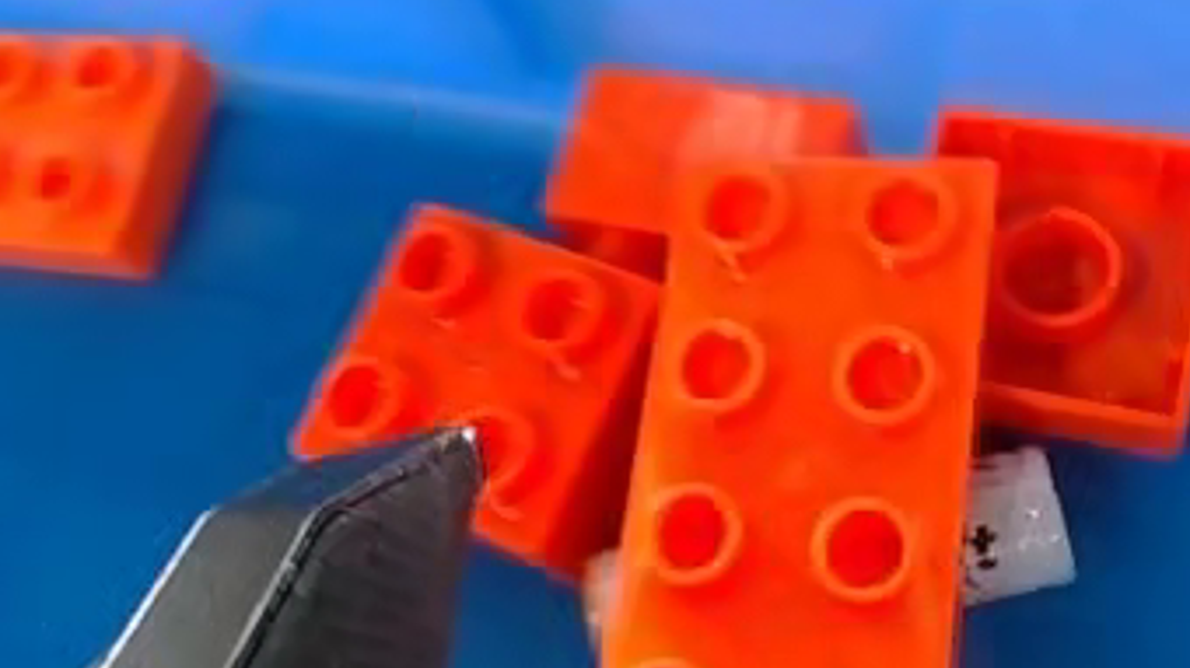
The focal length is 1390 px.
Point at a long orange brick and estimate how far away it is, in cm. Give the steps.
Pixel: (796, 484)
Endpoints: (630, 469), (964, 503)
Size in pixels = √((964 - 630)² + (503 - 469)²) = 336 px
Physical size ≈ 2.9 cm
Depth = focal length × physical size / size in pixels = 1390 × 2.9 / 336 = 12.0 cm
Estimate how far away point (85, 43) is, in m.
0.170
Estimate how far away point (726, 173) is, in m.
0.129
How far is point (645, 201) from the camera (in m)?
0.142
